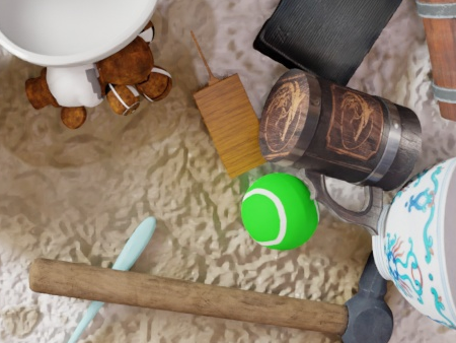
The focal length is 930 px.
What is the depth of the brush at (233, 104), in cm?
80.4
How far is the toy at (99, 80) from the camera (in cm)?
77.9
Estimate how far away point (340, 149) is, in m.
0.728
